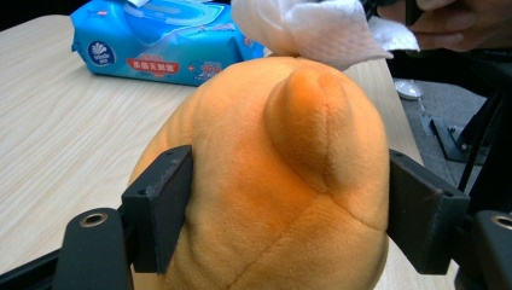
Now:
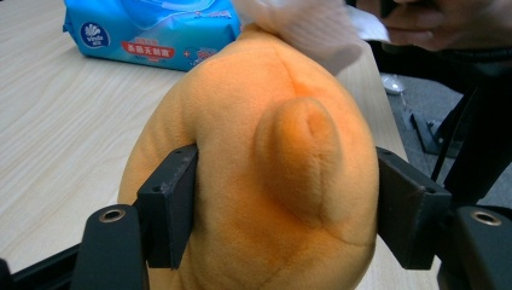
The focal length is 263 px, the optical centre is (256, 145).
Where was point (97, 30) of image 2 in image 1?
[103, 48]
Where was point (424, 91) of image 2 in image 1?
[443, 95]
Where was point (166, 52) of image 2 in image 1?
[170, 67]
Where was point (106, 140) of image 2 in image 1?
[109, 159]
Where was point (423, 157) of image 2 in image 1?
[445, 165]
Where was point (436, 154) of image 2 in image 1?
[460, 161]
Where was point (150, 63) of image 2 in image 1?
[155, 79]
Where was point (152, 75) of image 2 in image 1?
[158, 91]
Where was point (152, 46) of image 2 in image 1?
[157, 62]
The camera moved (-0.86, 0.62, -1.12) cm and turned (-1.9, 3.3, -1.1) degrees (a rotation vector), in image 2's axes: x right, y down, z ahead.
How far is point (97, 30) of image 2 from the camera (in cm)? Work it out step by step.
Match in image 1: (103, 48)
Lens distortion: small
Corrected for the turn = (103, 48) rotated by (1.9, -3.3, 1.1) degrees = (82, 31)
Parallax in x = 82 − 97 = -15 px
Pixels from centre = 82 − 256 = -174 px
Depth = (focal length × move right − pixels from centre × move ahead) ÷ parallax = (263 × (-0.86) − (-174) × (-1.12)) ÷ (-15) = (-226.18 − 194.88) ÷ (-15) = -421.06 ÷ (-15) = 28.1 cm
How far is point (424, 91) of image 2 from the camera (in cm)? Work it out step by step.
Match in image 1: (443, 95)
Lens distortion: small
Corrected for the turn = (443, 95) rotated by (1.9, -3.3, 1.1) degrees = (423, 91)
Parallax in x = 423 − 424 = -1 px, too small to triangulate
Depth ≈ 156.7 cm
